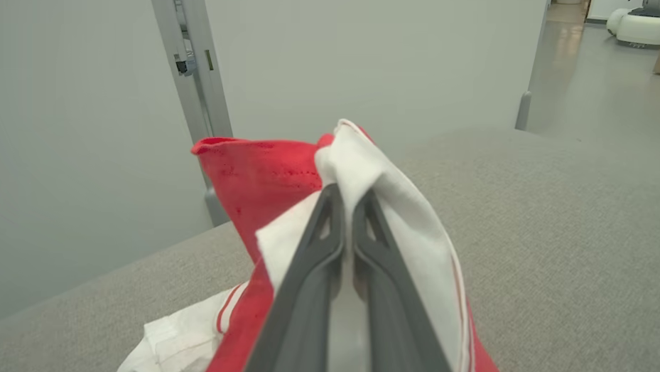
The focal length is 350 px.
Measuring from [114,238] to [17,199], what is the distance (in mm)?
160

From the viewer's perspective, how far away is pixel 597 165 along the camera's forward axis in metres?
0.460

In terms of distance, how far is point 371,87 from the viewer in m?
0.802

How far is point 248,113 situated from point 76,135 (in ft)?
0.929

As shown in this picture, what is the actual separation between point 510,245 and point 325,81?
52.7 cm

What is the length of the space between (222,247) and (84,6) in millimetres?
416

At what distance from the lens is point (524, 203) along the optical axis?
38.5 centimetres

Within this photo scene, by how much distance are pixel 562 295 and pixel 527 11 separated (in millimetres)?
986

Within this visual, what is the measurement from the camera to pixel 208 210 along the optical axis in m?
0.720

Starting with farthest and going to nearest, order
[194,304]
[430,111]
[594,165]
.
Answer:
[430,111], [594,165], [194,304]

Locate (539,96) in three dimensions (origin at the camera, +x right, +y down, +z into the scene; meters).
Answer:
(1.153, -0.493, 1.854)

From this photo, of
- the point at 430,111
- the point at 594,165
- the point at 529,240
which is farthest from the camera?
the point at 430,111

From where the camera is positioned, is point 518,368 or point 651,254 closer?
point 518,368

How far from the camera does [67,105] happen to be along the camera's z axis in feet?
1.700

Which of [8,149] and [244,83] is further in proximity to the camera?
[244,83]

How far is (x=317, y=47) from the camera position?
693 mm

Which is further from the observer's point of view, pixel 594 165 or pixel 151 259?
pixel 594 165

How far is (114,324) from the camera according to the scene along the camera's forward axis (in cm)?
28.2

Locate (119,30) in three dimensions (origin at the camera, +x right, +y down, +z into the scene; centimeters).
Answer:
(-31.8, -23.6, 51.4)

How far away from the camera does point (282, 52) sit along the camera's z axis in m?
0.660

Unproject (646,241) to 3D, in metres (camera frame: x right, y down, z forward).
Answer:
(0.312, 0.055, 0.328)

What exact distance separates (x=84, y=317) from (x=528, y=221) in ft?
1.400

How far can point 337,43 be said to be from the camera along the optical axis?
2.339 feet
